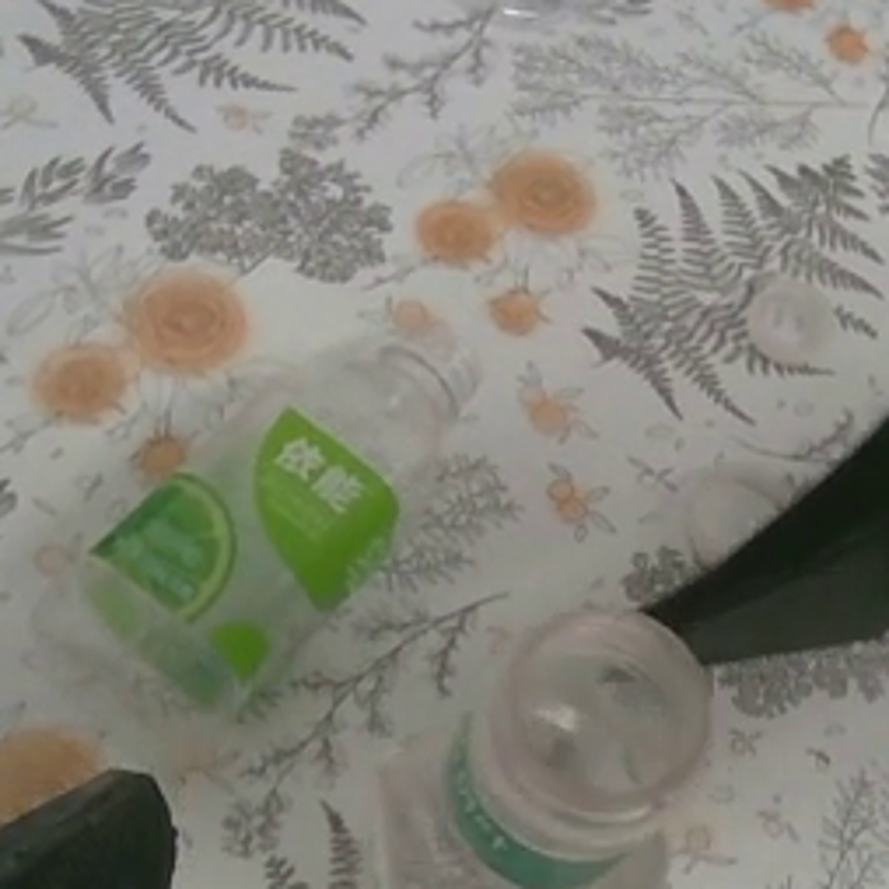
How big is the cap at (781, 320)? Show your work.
Actual span ≈ 3.3 cm
Edge pixels: (751, 305), (826, 342)
Apparent span = √((826 − 751)² + (342 − 305)²) = 84 px
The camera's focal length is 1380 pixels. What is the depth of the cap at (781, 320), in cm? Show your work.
Distance = focal length × actual span ÷ apparent span = 1380 × 3.3 ÷ 84 = 54.2 cm
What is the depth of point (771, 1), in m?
0.60
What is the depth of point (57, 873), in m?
0.12
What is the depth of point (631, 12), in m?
0.57
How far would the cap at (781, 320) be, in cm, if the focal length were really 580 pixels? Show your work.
Distance = focal length × actual span ÷ apparent span = 580 × 3.3 ÷ 84 = 22.8 cm
